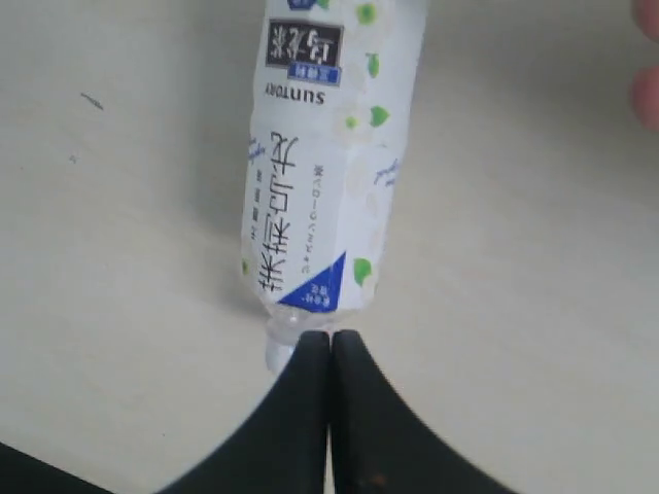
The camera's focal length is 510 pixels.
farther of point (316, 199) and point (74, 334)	Point (74, 334).
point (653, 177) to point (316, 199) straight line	6.0 inches.
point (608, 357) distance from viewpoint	9.6 inches.
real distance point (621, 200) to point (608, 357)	3.0 inches.
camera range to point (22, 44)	10.3 inches.
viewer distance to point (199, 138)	10.0 inches.
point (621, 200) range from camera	9.0 inches.
